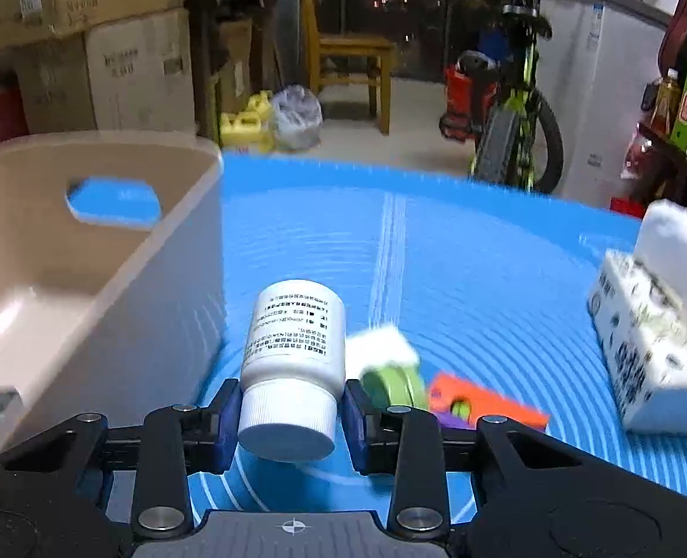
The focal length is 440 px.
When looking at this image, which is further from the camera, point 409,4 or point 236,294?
point 409,4

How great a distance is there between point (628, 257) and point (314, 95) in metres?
1.740

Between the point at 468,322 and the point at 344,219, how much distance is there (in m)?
0.154

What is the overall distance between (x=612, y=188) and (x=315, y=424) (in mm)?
1443

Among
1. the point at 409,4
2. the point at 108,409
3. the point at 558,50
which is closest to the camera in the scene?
the point at 108,409

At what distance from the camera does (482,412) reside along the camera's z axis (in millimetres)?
209

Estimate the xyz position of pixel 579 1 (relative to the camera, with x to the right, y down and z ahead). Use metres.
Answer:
(0.800, -0.900, 1.066)

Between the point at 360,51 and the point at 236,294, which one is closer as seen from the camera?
the point at 236,294

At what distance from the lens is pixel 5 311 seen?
0.828 feet

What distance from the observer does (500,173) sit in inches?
21.96

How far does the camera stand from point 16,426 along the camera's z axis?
0.235ft

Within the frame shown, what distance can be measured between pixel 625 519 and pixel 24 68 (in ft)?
3.583

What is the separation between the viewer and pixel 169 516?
0.178 feet

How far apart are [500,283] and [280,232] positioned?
0.612 ft

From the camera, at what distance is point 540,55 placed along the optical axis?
1446mm

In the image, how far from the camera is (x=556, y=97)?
1352mm

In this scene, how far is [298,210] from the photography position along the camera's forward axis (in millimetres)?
401

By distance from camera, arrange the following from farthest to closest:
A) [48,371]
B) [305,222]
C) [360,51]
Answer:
[360,51] → [305,222] → [48,371]

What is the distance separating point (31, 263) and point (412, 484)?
321 millimetres

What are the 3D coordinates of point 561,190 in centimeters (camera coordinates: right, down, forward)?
(74.5, -30.0, 133.5)

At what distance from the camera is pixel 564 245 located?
0.389 m

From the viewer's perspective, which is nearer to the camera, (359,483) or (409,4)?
(359,483)

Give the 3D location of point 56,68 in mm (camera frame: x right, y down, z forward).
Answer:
(-574, -444, 682)
